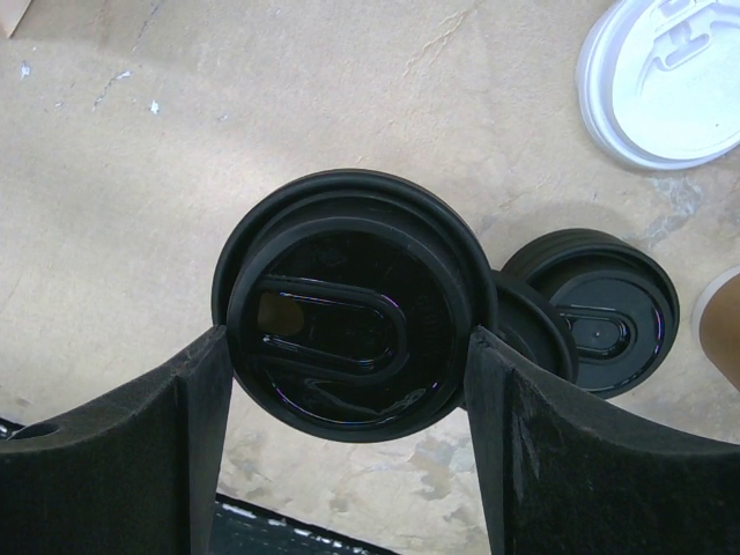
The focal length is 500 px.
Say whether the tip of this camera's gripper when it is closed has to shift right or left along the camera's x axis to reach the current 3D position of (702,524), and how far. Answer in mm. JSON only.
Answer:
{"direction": "right", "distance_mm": 40}

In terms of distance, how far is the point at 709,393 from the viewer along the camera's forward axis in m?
0.300

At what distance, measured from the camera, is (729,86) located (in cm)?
23.1

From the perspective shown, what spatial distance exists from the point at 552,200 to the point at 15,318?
0.328 m

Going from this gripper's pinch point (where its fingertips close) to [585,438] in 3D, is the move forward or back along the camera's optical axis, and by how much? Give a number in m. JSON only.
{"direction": "back", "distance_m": 0.079}

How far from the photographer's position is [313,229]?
0.135 m

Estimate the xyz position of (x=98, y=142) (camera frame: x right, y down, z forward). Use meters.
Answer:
(-0.149, -0.074, 0.270)

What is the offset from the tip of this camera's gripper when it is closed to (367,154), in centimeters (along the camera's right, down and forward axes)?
(0.4, -8.3, 11.8)

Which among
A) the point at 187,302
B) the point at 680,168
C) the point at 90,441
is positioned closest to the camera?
the point at 90,441

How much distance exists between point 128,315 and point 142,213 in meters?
0.065

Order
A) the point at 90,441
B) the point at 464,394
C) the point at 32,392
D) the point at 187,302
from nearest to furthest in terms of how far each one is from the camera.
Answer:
the point at 90,441
the point at 464,394
the point at 187,302
the point at 32,392

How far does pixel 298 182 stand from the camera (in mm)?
145

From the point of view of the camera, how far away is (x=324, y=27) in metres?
0.249

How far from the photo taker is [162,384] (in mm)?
96

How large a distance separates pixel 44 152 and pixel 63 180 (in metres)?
0.018

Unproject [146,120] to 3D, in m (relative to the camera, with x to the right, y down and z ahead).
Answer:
(-0.120, -0.084, 0.266)

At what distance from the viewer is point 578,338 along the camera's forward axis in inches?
9.94

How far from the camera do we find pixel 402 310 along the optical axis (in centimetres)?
14.0

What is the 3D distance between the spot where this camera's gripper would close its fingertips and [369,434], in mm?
30

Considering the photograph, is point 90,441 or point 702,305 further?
point 702,305

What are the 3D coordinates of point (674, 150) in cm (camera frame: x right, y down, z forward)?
(14.3, -6.0, 24.0)

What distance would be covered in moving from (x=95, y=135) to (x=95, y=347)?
0.425ft

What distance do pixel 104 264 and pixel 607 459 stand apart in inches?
11.69

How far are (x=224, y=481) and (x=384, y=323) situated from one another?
253 millimetres

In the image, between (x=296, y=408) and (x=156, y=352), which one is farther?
(x=156, y=352)

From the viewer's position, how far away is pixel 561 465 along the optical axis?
0.249 feet
